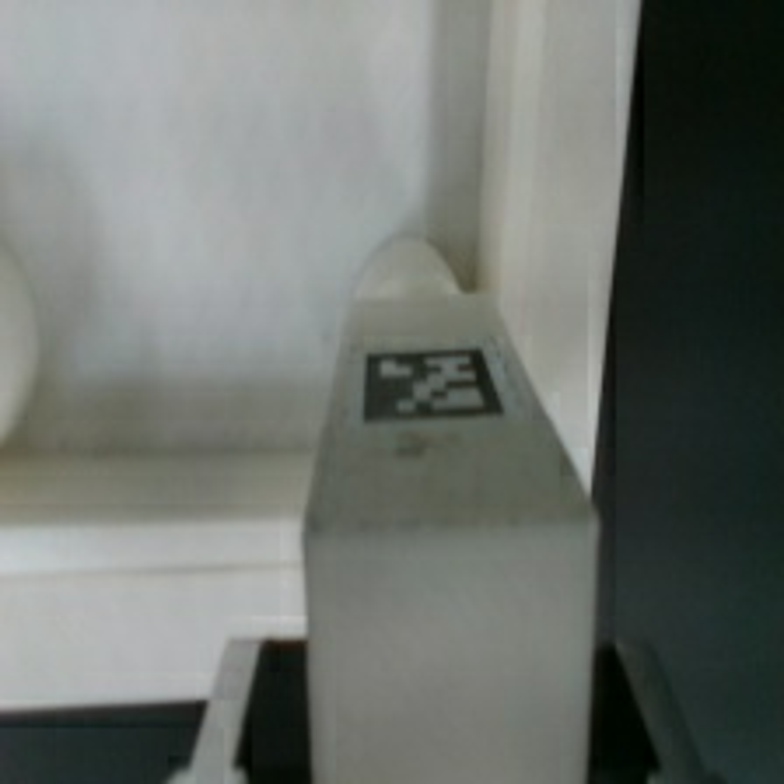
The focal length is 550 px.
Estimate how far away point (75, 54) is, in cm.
13.6
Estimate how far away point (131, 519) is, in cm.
13.8
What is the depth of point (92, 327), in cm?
14.9
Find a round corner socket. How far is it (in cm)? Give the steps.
Pixel: (397, 267)
Edge pixels: (364, 271), (448, 266)
Size in pixels = sqrt((448 - 364)^2 + (271 - 266)^2) = 84 px
True size: about 2.3 cm
Depth = focal length * true size / size in pixels = 550 * 2.3 / 84 = 15.1 cm
